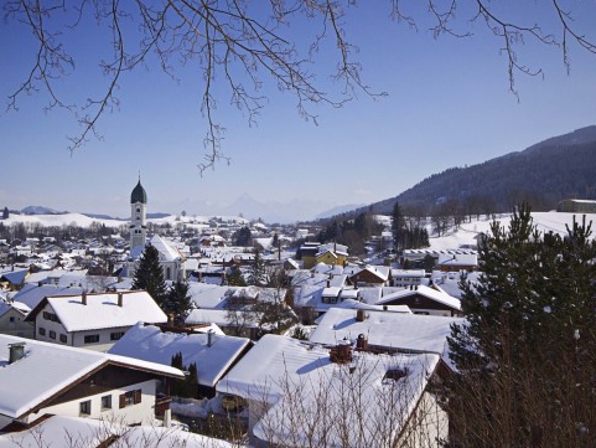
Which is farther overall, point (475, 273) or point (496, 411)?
point (475, 273)

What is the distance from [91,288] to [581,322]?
50998 millimetres

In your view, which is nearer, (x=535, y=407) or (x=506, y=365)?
(x=535, y=407)

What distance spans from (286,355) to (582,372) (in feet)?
37.0

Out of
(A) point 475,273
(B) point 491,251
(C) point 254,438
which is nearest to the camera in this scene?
(C) point 254,438

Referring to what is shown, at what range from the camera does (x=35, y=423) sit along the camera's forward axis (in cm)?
1105

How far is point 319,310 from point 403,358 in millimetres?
30236

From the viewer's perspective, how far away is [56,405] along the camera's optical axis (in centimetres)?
1196

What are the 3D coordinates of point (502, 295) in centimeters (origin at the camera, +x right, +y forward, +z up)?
(543, 1254, -193)

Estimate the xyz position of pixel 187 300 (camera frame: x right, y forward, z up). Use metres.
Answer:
(-9.07, 36.87, -6.31)

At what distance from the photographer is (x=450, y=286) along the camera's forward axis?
48.3 m

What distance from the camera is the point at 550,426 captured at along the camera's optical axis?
3799 millimetres

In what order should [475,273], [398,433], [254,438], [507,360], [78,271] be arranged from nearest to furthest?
[398,433], [507,360], [254,438], [475,273], [78,271]

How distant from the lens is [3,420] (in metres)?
11.5

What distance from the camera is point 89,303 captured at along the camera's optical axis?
28161mm

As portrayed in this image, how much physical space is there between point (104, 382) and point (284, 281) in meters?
34.1

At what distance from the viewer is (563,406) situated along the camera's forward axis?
418 cm

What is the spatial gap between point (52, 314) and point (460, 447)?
28.0 meters

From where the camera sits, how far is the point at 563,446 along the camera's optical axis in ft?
10.9

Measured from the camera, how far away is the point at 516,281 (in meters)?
12.4

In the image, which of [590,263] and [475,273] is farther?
[475,273]

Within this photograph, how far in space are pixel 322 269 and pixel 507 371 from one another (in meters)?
60.1

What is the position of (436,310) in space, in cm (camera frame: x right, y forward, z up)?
(1069, 3606, -674)
